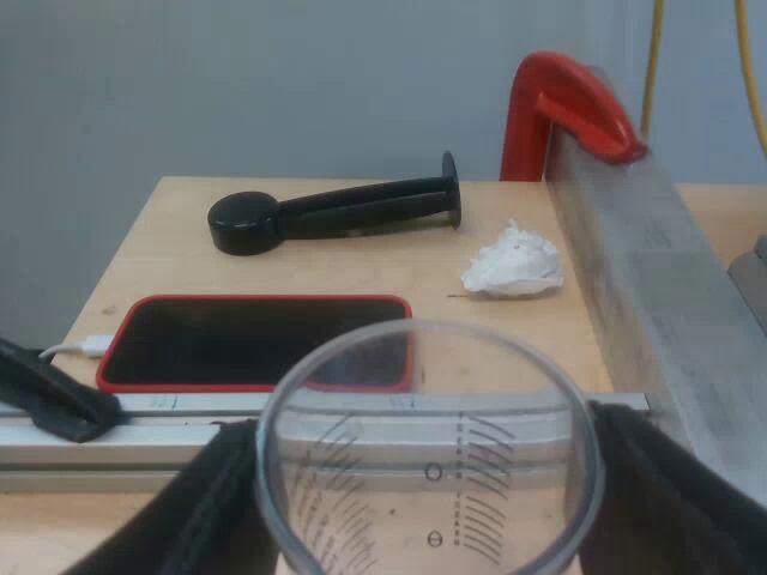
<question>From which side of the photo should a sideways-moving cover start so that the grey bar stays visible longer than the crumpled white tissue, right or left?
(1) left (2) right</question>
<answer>1</answer>
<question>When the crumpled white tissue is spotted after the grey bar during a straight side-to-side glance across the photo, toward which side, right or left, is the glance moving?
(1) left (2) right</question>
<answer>1</answer>
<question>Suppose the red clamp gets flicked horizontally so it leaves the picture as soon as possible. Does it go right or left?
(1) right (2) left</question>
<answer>1</answer>
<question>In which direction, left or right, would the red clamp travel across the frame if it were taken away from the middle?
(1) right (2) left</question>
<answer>1</answer>
